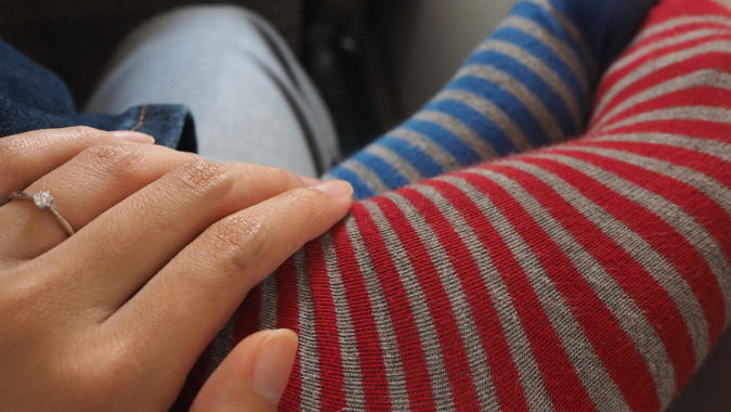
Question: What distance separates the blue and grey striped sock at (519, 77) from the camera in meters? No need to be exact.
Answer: 0.36 m

